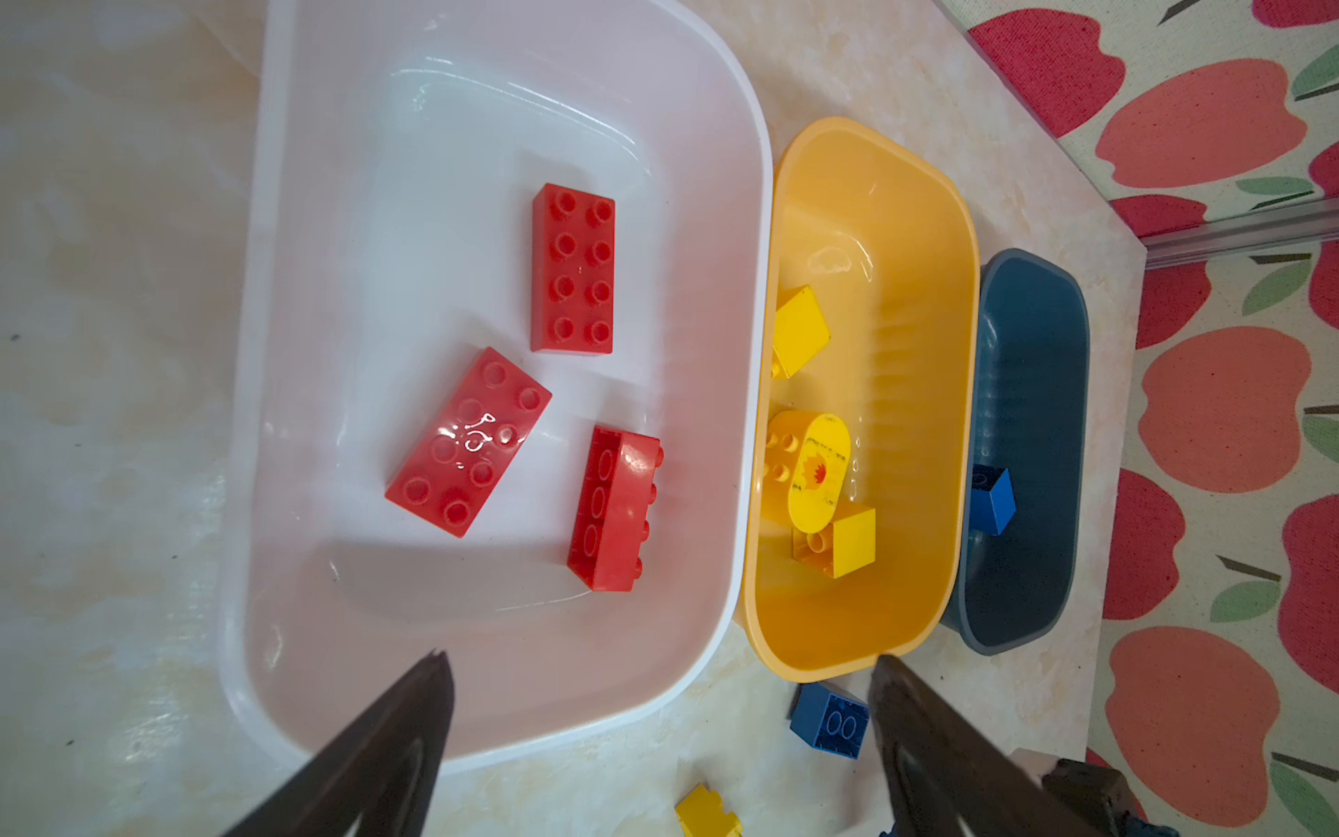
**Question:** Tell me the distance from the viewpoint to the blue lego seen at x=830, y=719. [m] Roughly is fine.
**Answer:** It's roughly 0.30 m from the lens.

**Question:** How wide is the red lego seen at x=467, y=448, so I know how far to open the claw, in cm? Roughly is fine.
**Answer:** I'd put it at 3 cm.

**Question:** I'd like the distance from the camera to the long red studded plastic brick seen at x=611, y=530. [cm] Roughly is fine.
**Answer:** Close to 20 cm.

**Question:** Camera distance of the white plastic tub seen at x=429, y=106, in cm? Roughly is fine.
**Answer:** I'd estimate 19 cm.

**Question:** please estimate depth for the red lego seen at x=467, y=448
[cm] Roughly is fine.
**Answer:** Somewhere near 18 cm.

